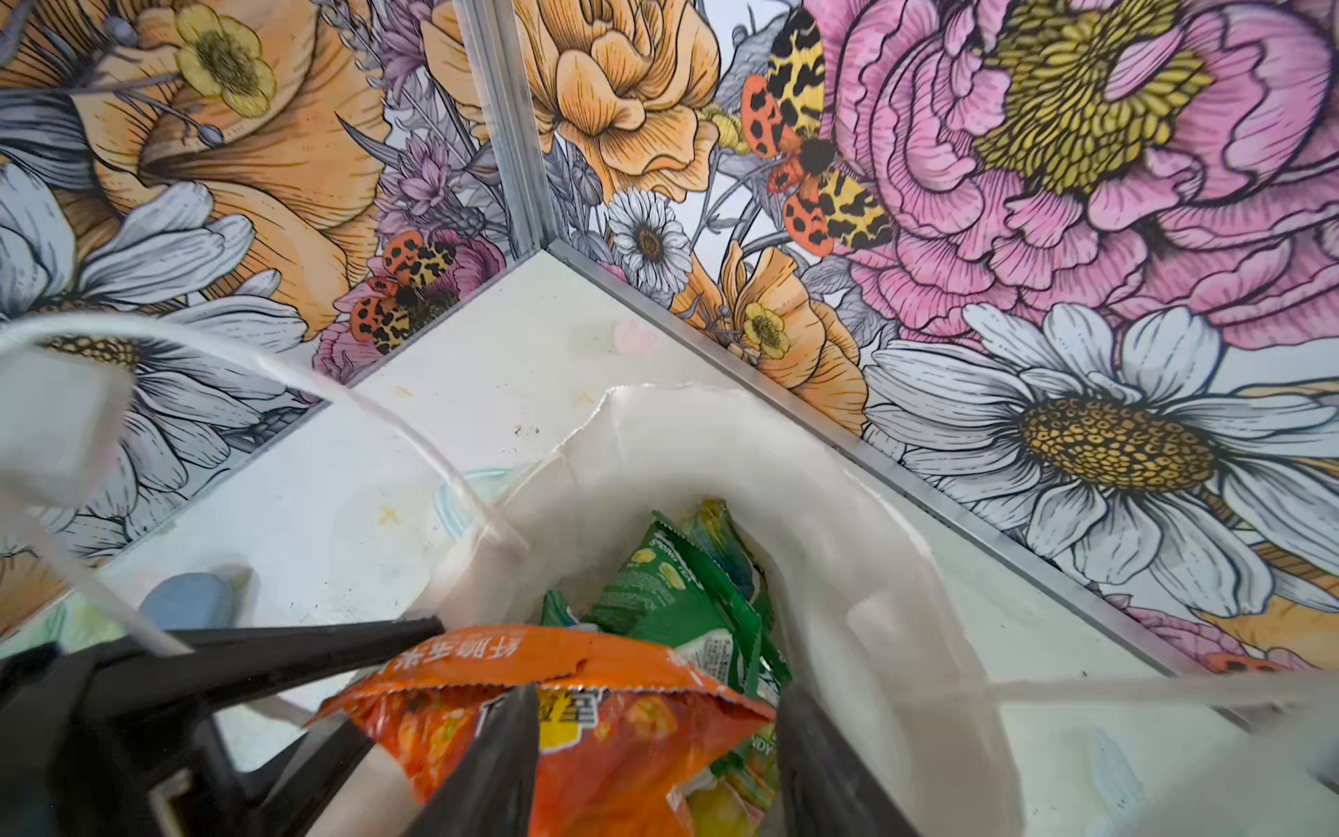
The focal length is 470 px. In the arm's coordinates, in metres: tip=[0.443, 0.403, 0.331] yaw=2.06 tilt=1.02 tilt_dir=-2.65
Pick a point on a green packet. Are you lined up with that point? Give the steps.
Green packet: at (708, 530)
Where the gripper would land if it went straight down: (651, 740)
Error right in the picture ≈ 0.032 m
Error up in the picture ≈ 0.093 m
Picture right, in the arm's axes = (cos(yaw), sin(yaw)) = (cos(2.06), sin(2.06)) = (-0.470, 0.883)
Picture up, in the arm's axes = (-sin(yaw), cos(yaw)) = (-0.883, -0.470)
Move = error right × picture right + error up × picture up = 0.032 × (-0.470, 0.883) + 0.093 × (-0.883, -0.470) = (-0.097, -0.015) m
New position = tip + move = (0.443, 0.403) + (-0.097, -0.015) = (0.346, 0.388) m
Distance to move = √((-0.097)² + (-0.015)²) = 0.098 m
Lined up (within 0.02 m)? 0.098 ≥ 0.02, so no
